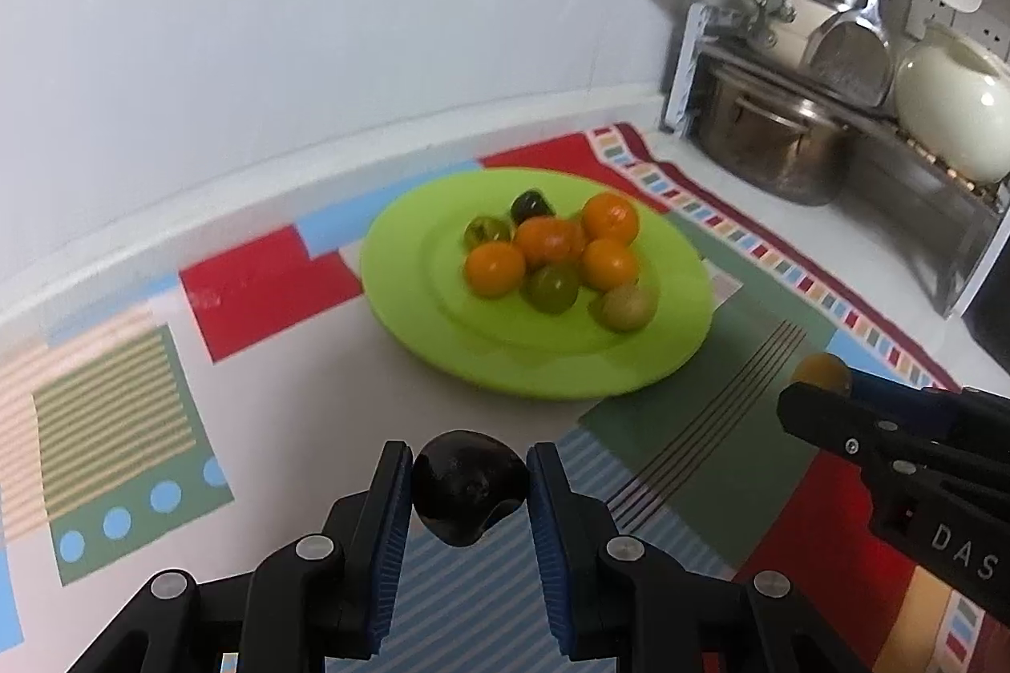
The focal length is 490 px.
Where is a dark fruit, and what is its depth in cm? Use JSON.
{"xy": [467, 480], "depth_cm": 10.6}
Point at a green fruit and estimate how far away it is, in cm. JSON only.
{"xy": [552, 288], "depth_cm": 27.2}
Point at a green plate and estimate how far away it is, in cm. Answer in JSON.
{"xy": [507, 346], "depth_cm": 25.8}
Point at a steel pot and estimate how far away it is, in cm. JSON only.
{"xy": [757, 129], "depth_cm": 40.5}
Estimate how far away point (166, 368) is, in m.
0.24
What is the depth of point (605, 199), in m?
0.31
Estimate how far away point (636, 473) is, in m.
0.22
